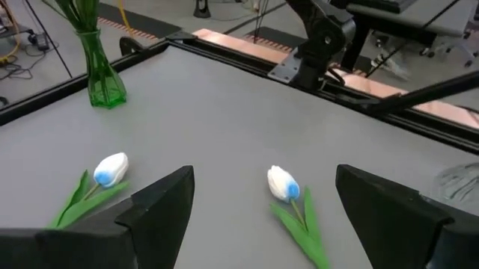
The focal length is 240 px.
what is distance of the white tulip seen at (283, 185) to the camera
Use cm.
30.1
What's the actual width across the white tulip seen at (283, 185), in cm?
3.2
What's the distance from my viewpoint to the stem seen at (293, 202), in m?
0.300
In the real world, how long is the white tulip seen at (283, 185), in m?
0.049
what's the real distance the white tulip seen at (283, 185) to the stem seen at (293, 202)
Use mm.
25
